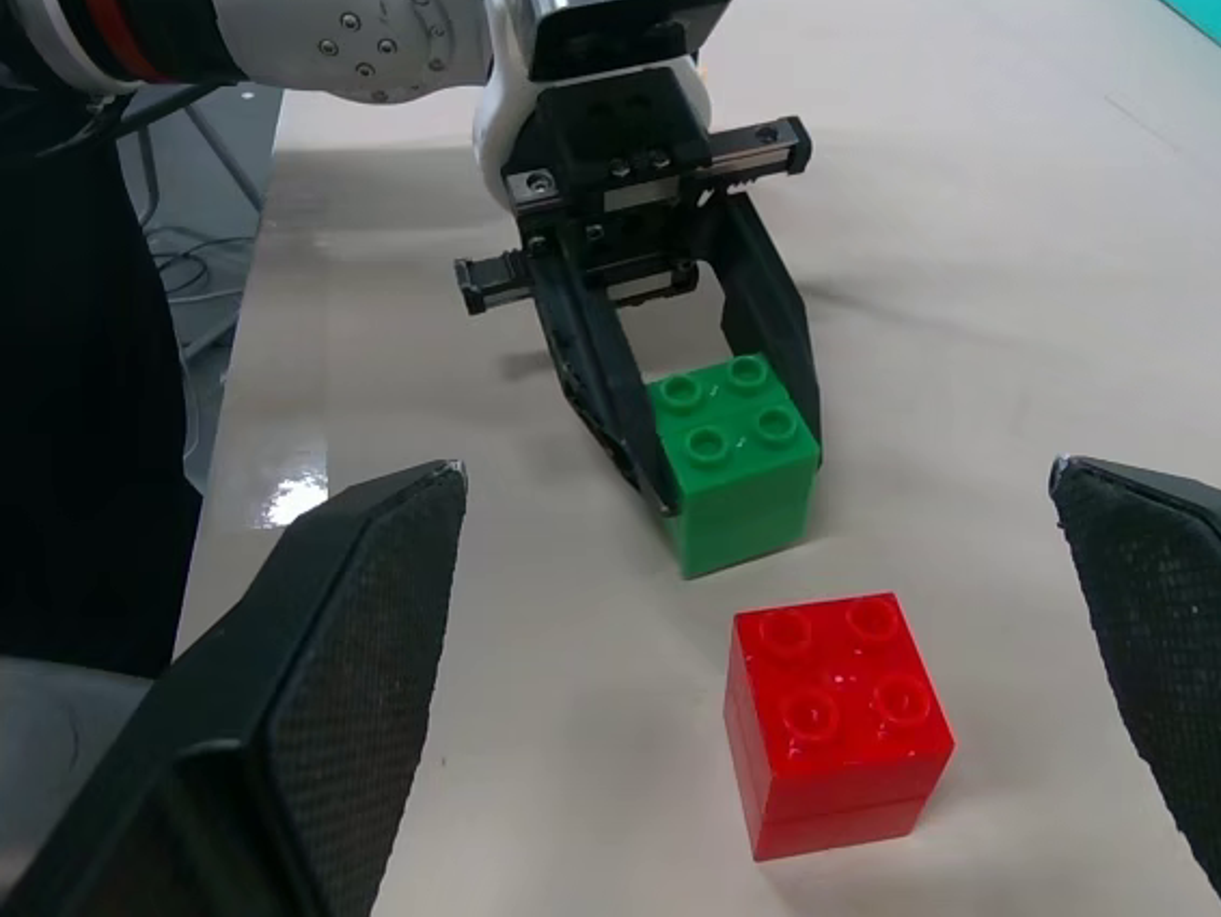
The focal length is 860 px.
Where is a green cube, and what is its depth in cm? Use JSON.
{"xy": [741, 447], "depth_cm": 18.0}
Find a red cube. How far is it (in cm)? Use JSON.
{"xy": [842, 743], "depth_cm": 13.6}
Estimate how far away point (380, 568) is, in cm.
7.5
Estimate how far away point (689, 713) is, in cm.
17.3
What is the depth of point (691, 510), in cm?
17.7
